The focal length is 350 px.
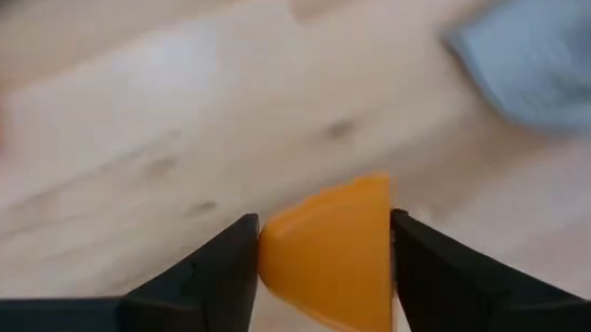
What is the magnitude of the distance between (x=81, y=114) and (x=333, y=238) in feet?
0.454

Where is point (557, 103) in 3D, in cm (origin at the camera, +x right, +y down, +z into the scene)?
(13.0, -3.1, 17.5)

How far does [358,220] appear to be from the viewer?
9.5 cm

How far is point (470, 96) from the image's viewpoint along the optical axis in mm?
179

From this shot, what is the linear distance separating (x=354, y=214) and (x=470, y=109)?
0.120m

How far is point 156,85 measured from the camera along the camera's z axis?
0.166 meters

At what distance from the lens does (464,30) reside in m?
0.172

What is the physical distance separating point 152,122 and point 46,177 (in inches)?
2.26

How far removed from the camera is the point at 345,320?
0.089 m

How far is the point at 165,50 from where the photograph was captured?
0.163 metres

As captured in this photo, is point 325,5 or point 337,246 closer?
point 337,246

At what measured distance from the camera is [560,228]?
0.646 ft

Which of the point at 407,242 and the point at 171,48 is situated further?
the point at 171,48

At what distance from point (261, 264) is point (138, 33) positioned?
0.418 feet

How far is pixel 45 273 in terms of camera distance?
0.554 feet

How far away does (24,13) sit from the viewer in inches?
6.03

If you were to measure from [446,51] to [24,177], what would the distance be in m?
0.214

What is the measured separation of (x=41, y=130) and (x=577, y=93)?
0.259 meters

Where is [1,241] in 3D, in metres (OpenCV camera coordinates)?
(-0.142, 0.036, 0.165)

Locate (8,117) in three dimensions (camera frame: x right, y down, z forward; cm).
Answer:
(-13.3, -2.2, 15.8)
